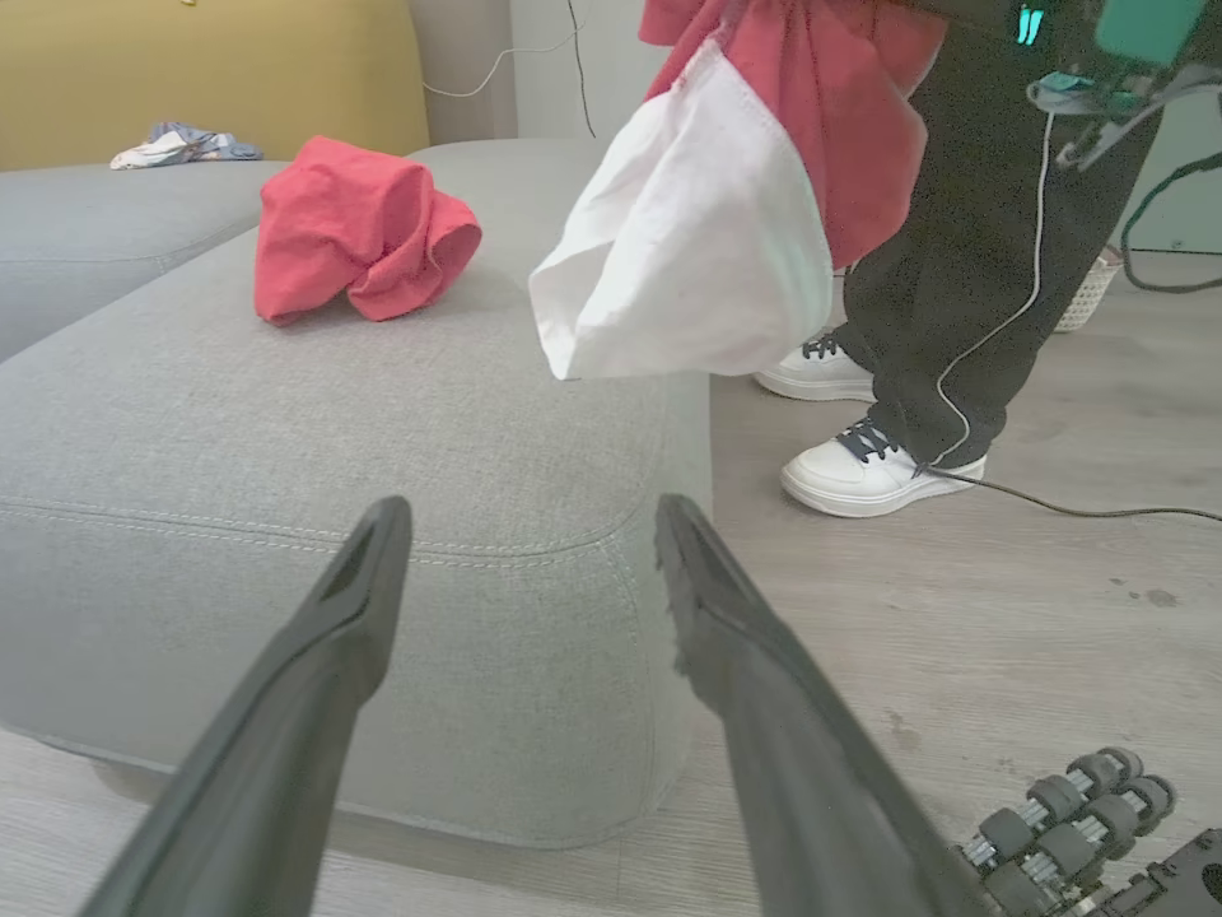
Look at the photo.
> For the cloth at <942, 288> to end up at the red garment at <371, 237>, does it shift right or left?
left
> For grasp planning: is the width of the red garment at <371, 237> more than 0.33 meters?
nope
> On screen, is the white shoe positioned down or up compared with the cloth at <942, 288>?
down
> To reach the white shoe, which way would the red garment at <371, 237> need to slide across the image, right or left?
right
> On the screen, to get to the red garment at <371, 237>, which vertical direction does the white shoe need to take?
up
> Tell me whether the red garment at <371, 237> has to head closer to the camera or farther from the camera to reach the cloth at <942, 288>.
farther
